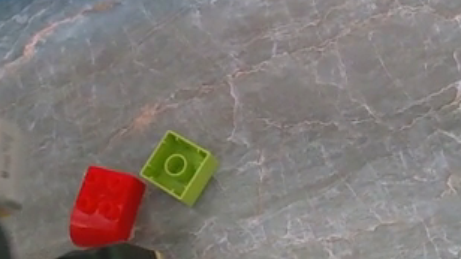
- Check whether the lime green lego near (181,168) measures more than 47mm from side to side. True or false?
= False.
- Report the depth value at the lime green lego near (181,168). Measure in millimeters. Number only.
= 352
